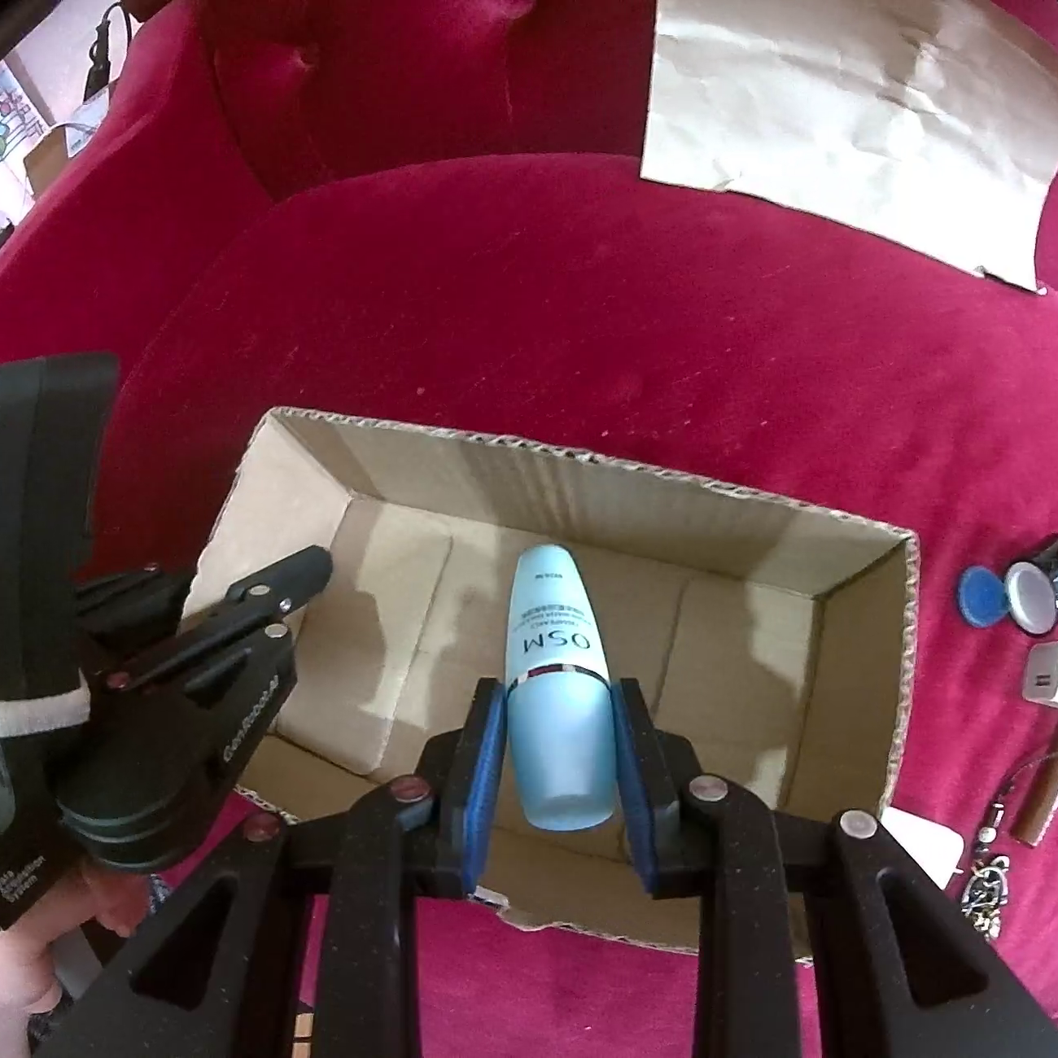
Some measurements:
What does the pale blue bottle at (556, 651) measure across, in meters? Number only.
0.024
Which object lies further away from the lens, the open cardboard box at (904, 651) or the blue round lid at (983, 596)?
blue round lid
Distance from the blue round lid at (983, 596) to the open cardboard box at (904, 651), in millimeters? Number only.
114
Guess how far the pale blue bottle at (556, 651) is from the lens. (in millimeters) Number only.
114
